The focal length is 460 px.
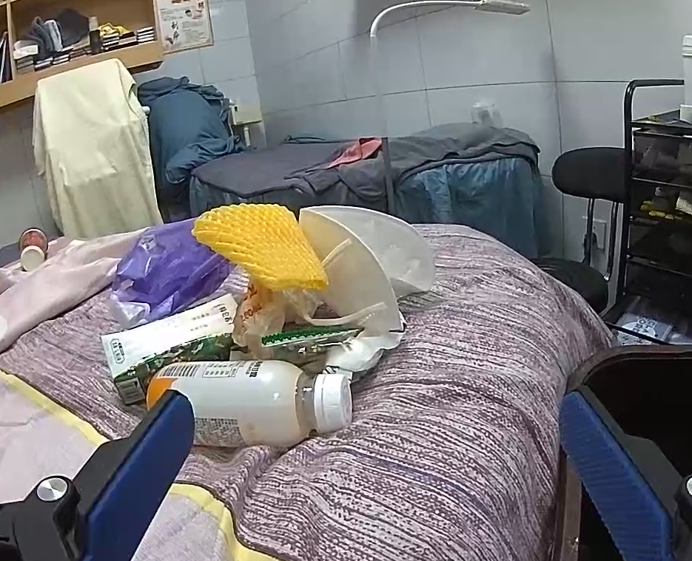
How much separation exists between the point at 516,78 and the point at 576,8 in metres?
0.318

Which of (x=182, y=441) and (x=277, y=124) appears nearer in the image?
(x=182, y=441)

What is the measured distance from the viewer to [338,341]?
331 millimetres

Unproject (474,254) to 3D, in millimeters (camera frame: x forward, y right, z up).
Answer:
(451, 131, 26)

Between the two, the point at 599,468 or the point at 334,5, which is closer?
the point at 599,468

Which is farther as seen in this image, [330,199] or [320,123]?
[320,123]

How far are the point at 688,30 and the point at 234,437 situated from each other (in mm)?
1219

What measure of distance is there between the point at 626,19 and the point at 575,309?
0.965 m

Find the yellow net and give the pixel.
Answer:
(260,244)

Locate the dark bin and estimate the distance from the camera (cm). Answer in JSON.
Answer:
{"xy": [687, 417], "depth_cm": 33.2}

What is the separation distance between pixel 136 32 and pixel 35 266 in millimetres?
1410

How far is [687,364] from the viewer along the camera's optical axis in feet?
1.055

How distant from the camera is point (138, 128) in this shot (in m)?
1.584

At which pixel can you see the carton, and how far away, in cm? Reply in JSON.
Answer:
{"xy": [168, 341], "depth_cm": 33.8}

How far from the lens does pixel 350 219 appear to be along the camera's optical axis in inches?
13.88

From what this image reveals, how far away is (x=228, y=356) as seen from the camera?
14.10 inches

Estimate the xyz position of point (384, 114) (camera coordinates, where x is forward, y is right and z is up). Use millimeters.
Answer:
(1891, 161, 725)

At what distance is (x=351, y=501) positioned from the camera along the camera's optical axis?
0.666 ft

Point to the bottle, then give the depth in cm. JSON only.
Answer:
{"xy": [248, 403], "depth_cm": 27.8}

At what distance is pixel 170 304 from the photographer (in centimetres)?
40.4

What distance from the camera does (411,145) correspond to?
3.465ft
